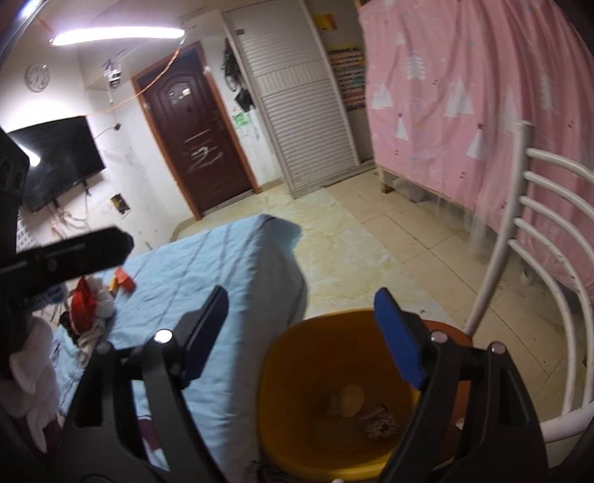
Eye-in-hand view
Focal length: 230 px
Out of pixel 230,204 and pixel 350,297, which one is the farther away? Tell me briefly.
I think pixel 230,204.
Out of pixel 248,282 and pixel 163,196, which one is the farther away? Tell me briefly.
I think pixel 163,196.
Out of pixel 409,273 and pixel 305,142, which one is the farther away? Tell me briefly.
I think pixel 305,142.
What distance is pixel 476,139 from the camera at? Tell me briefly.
I'd say 741 millimetres.
